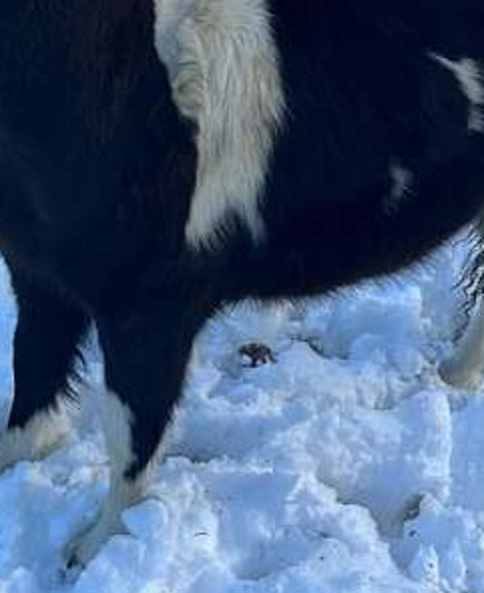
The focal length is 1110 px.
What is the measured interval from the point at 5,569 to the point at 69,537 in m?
0.16

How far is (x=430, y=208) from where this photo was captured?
2.27m

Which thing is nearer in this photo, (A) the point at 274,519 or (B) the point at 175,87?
(B) the point at 175,87

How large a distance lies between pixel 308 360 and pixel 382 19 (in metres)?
0.99

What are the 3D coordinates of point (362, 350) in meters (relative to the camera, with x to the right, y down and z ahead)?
(0.30, 0.13, 2.89)

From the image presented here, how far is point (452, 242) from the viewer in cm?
277

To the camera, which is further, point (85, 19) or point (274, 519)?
point (274, 519)

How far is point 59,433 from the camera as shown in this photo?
2.45 m

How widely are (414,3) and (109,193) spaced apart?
0.73m

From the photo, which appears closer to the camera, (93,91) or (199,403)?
(93,91)

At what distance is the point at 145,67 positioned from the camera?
1808 mm

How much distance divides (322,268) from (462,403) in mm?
730

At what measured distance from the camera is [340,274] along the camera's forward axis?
2.25 m

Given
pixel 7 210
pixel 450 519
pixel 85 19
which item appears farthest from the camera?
pixel 450 519

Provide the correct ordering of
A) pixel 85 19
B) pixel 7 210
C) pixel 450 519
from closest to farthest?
pixel 85 19 → pixel 7 210 → pixel 450 519

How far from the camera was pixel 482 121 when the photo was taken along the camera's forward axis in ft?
7.34

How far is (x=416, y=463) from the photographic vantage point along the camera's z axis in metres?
2.55

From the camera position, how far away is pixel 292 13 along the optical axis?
1.97 meters

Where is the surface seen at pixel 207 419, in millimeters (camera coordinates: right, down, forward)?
(-80, 278, 2603)

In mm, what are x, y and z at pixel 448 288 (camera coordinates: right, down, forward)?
(569, -27, 3129)

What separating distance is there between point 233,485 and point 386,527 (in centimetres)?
34

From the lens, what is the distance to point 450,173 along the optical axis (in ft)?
7.36

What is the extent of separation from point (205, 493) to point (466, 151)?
0.89 m
